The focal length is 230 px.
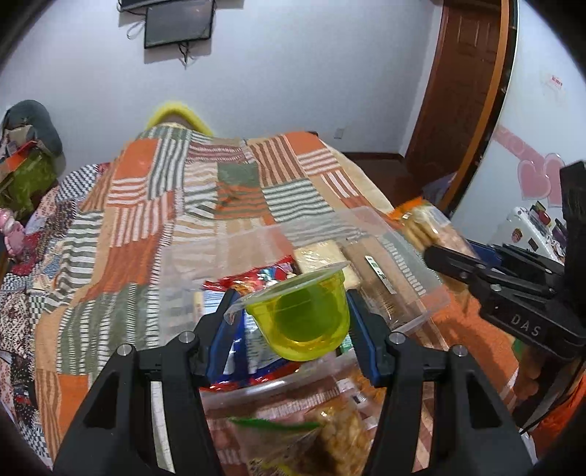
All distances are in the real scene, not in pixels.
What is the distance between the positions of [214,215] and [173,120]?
1.153 m

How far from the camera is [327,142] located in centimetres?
174.8

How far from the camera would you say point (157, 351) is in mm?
67

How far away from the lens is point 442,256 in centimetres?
13.0

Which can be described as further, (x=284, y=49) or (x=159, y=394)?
(x=284, y=49)

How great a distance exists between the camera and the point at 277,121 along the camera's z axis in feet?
4.778

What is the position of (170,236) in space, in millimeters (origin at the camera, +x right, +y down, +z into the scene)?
(-212, -1, 342)

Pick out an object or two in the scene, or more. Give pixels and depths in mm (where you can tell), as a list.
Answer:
- red snack bag [264, 275]: 236 mm
- clear plastic bin [403, 249]
- striped patchwork blanket [164, 219]
- yellow-green jelly cup [303, 318]: 91 mm

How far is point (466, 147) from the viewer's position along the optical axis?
1.335m

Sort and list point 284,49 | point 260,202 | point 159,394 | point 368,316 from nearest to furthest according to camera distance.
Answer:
point 368,316 → point 159,394 → point 260,202 → point 284,49

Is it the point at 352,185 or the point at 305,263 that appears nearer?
the point at 305,263

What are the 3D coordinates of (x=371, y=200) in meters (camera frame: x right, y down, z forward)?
(0.185, -0.087, 0.515)

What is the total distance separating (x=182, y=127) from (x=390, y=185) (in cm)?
159.4

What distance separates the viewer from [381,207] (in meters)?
0.515

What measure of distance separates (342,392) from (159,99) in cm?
155.5

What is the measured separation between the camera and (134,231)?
39.3 centimetres

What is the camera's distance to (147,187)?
46.2 cm

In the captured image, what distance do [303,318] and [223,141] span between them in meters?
0.762
